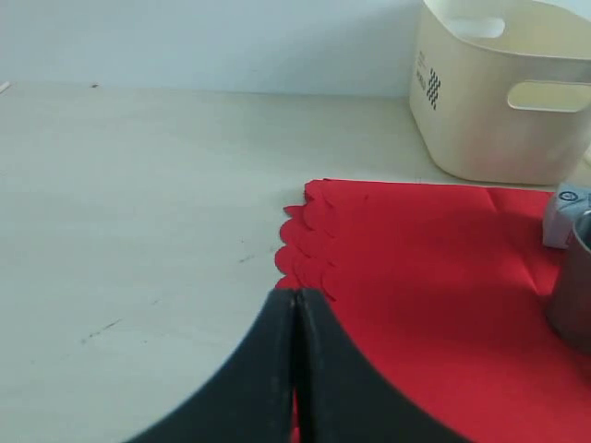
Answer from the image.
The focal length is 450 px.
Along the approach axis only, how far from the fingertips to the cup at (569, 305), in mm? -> Looks like 165 millimetres.
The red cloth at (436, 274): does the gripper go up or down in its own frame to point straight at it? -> You'd move down.
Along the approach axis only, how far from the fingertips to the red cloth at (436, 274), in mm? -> Looks like 220 millimetres.
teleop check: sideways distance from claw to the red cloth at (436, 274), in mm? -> Close to 112 millimetres right.
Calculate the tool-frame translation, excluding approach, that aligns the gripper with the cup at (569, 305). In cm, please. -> Move the gripper 18.4 centimetres right and 10.3 centimetres down.
